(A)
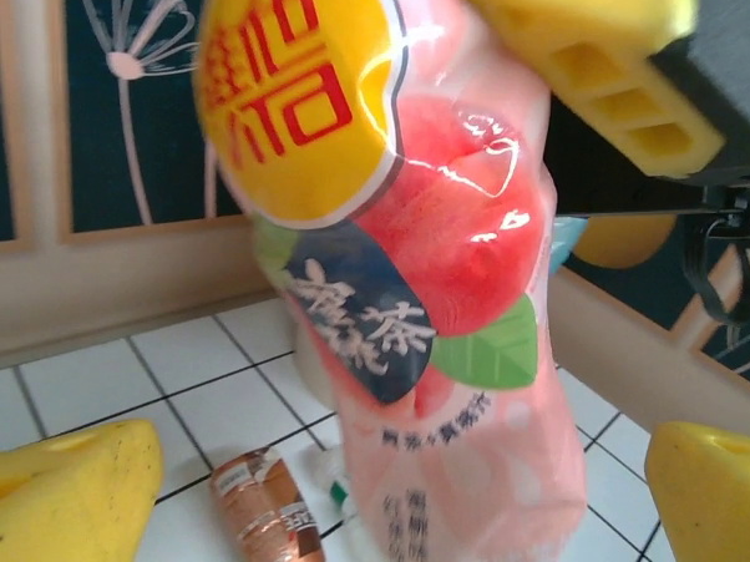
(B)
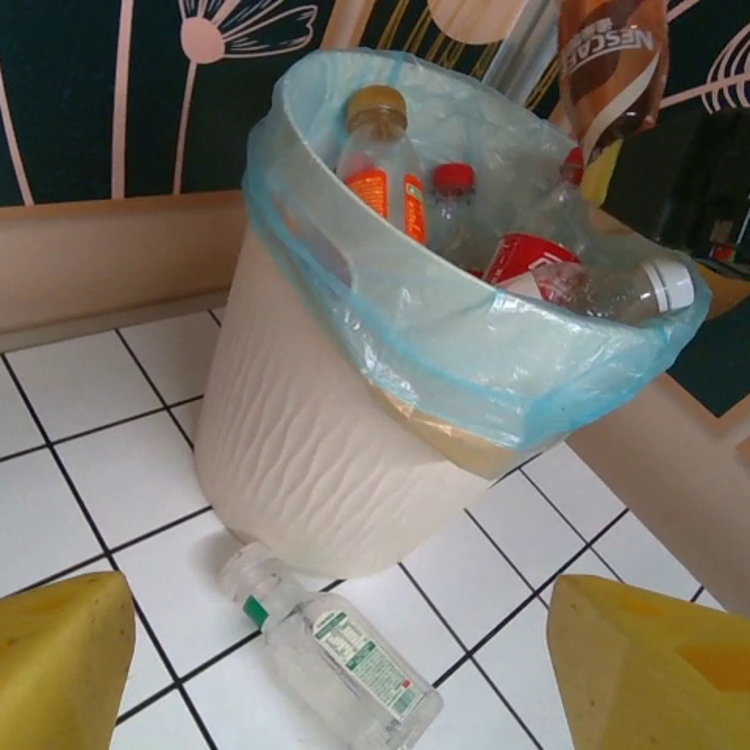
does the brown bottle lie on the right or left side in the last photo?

right

